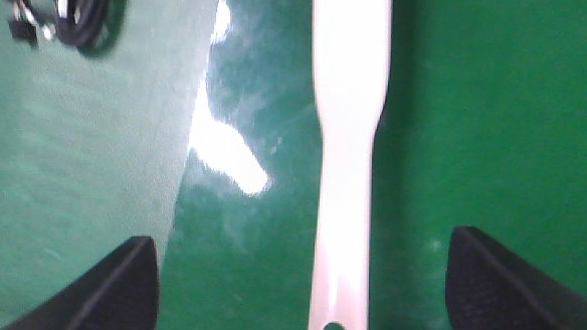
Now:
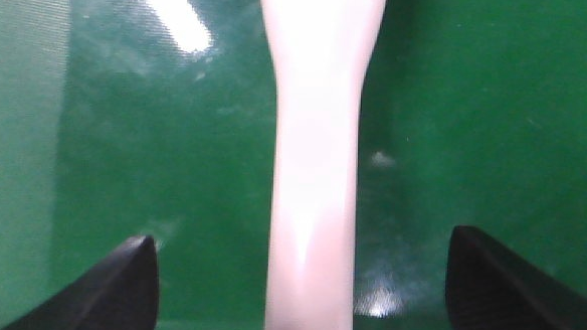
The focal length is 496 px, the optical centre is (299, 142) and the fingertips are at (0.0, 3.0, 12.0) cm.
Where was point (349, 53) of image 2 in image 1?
[364, 117]
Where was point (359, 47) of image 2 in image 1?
[372, 113]
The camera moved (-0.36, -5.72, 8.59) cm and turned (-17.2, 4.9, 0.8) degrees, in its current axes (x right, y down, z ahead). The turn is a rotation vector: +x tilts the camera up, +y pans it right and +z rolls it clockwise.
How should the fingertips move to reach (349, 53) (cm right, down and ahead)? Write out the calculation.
In image 1: (364, 117)
Lens distortion: small
Without the rotation = (364, 117) rotated by (17.2, -4.9, -0.8) degrees = (322, -39)
Shift in y = -39 − 53 = -92 px
Pixels from centre = -39 − 142 = -181 px
Depth = (focal length × move down − pixels from centre × move ahead) ÷ shift = (496 × (-5.72) − (-181) × 8.59) ÷ (-92) = (-2837.12 − (-1554.79)) ÷ (-92) = -1282.33 ÷ (-92) = 13.9 cm
Right of the camera = (x − centre x) × depth ÷ focal length = (349 − 299) × 13.9 ÷ 496 = 1.4 cm
Down from the camera = (y − centre y) × depth ÷ focal length = (53 − 142) × 13.9 ÷ 496 = -2.5 cm
Offset = (right, down, depth) − fingertips = (1.4, -2.5, 13.9) − (0.0, 3.0, 12.0) = (1.4, -5.5, 1.9) cm
Would the fingertips close on that exact spot? no
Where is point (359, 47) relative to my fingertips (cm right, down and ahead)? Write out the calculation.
In image 1: (372, 113)
Lens distortion: small
Without the rotation = (372, 113) rotated by (17.2, -4.9, -0.8) degrees = (331, -44)
Shift in y = -44 − 47 = -91 px
Pixels from centre = -44 − 142 = -186 px
Depth = (focal length × move down − pixels from centre × move ahead) ÷ shift = (496 × (-5.72) − (-186) × 8.59) ÷ (-91) = (-2837.12 − (-1597.74)) ÷ (-91) = -1239.38 ÷ (-91) = 13.6 cm
Right of the camera = (x − centre x) × depth ÷ focal length = (359 − 299) × 13.6 ÷ 496 = 1.6 cm
Down from the camera = (y − centre y) × depth ÷ focal length = (47 − 142) × 13.6 ÷ 496 = -2.6 cm
Offset = (right, down, depth) − fingertips = (1.6, -2.6, 13.6) − (0.0, 3.0, 12.0) = (1.6, -5.6, 1.6) cm
Would the fingertips close on that exact spot? no
